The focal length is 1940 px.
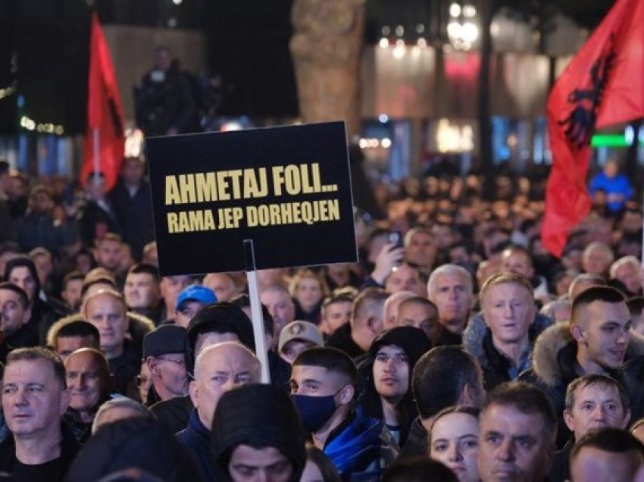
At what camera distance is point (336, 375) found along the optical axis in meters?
8.40

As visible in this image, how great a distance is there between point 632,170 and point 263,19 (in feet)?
39.3

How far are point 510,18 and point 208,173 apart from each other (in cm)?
4004

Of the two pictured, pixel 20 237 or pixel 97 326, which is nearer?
pixel 97 326

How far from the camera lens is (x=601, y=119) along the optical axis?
14.2 meters

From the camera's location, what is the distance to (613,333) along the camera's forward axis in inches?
384

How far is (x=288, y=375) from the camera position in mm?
10352

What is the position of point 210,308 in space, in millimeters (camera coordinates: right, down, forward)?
(-519, 315, 9023)

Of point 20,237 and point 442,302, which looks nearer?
point 442,302

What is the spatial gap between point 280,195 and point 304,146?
0.80 feet

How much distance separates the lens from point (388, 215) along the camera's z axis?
27859 mm

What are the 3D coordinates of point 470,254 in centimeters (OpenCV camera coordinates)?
(156, 14, 2047)

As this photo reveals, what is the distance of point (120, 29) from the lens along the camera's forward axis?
3244cm

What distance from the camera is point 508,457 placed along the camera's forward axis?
6.63 metres

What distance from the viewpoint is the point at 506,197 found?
3659cm

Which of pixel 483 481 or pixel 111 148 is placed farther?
pixel 111 148

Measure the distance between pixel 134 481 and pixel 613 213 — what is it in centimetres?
2557

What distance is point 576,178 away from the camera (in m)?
14.2

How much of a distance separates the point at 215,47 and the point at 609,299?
1015 inches

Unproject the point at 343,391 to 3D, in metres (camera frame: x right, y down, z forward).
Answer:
(0.09, 0.65, 8.41)

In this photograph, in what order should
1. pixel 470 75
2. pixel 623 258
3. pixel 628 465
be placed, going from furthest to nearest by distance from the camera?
pixel 470 75 > pixel 623 258 > pixel 628 465

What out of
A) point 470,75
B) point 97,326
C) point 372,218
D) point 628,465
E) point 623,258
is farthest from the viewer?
point 470,75

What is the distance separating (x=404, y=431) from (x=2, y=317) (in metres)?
3.83
